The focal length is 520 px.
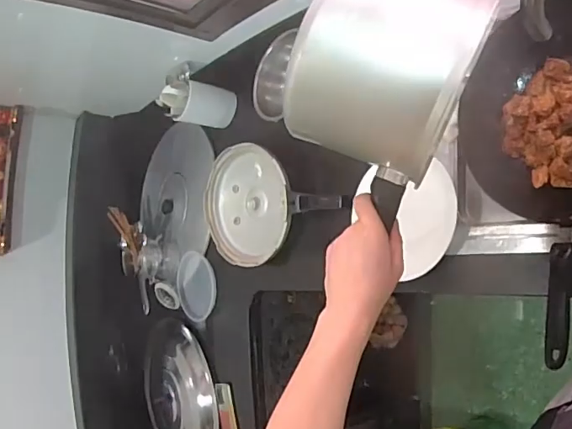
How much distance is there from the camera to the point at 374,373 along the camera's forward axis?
187.1 centimetres

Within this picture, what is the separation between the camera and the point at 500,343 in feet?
5.201

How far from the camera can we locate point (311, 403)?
0.451 m

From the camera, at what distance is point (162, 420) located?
161.6cm

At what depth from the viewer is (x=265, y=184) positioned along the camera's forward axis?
1.191 meters

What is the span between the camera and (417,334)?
5.819ft

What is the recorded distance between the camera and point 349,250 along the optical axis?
20.86 inches

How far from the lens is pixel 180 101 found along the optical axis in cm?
135.0

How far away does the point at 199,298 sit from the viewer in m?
1.453
